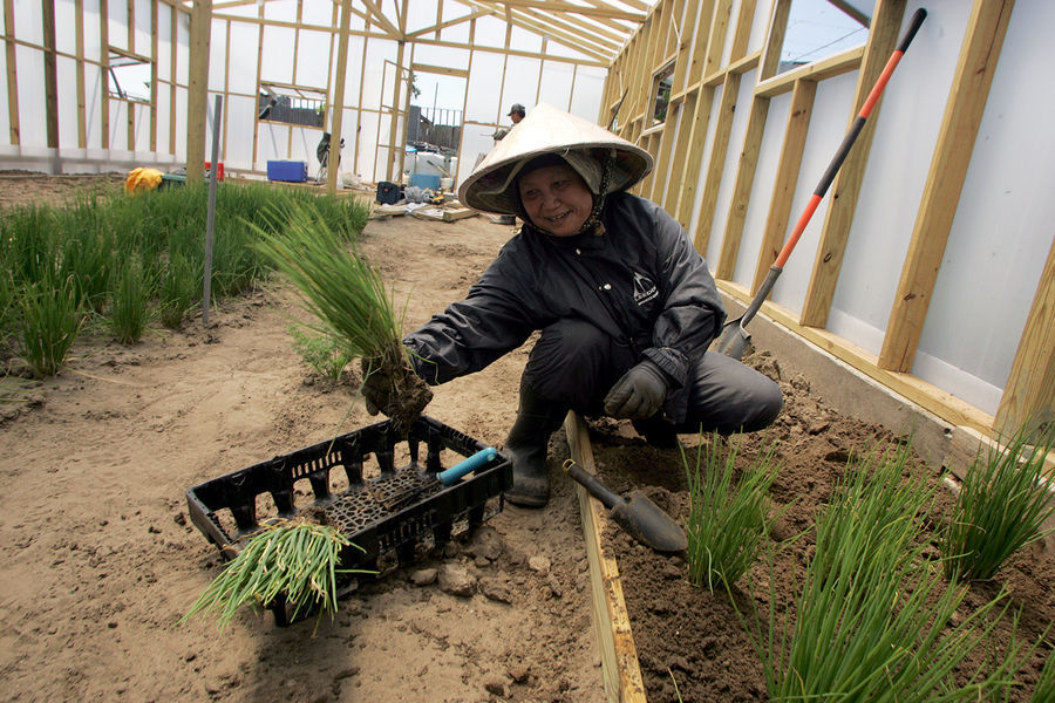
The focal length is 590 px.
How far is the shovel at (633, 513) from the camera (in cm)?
143.8
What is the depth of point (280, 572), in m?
1.088
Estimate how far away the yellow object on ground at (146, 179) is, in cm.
569.5
